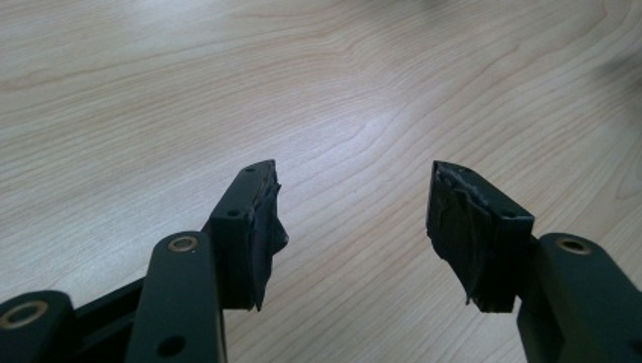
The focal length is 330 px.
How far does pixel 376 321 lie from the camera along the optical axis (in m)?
0.157

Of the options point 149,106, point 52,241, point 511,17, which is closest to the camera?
point 52,241

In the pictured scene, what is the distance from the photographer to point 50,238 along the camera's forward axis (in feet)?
0.438

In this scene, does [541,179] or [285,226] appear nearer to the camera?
[285,226]

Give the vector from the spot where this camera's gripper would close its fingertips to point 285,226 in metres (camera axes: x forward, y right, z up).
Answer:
(0.046, -0.027, -0.014)

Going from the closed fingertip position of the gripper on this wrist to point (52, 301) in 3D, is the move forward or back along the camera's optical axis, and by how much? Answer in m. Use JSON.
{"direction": "back", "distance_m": 0.058}

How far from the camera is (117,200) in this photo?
0.473 feet

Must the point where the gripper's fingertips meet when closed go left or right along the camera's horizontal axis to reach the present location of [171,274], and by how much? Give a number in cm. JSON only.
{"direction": "left", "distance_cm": 3.8}

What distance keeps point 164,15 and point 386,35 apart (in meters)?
0.136

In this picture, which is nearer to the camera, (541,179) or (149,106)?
(149,106)

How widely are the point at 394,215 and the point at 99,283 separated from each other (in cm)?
13.9

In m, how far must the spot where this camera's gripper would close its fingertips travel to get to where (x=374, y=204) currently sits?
0.065

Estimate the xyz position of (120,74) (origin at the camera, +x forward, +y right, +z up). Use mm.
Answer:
(163, -100, 53)

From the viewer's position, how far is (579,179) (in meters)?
0.221

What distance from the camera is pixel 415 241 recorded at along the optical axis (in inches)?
6.90

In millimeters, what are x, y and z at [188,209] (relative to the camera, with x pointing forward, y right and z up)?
(151, -61, -13)

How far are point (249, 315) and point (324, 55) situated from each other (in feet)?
0.494

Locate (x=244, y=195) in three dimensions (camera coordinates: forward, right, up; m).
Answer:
(0.082, -0.019, -0.004)

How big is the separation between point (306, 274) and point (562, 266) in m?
0.111

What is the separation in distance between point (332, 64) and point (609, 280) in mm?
172

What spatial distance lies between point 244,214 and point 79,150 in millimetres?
119

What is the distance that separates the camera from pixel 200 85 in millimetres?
172

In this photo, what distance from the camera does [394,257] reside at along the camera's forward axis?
6.66 inches

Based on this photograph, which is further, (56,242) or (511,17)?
(511,17)

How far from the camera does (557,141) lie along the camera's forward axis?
22.8cm

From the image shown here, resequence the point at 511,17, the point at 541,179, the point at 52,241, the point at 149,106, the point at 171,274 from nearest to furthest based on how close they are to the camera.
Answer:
1. the point at 171,274
2. the point at 52,241
3. the point at 149,106
4. the point at 541,179
5. the point at 511,17

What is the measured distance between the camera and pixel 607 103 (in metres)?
0.256
